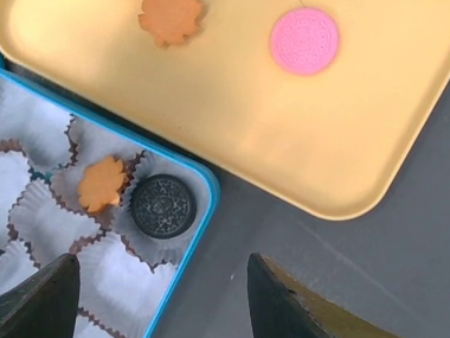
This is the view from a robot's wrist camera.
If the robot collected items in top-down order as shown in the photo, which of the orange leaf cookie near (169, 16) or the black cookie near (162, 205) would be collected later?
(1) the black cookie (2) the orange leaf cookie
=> 1
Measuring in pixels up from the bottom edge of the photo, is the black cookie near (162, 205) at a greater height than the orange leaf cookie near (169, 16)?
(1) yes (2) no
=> 2
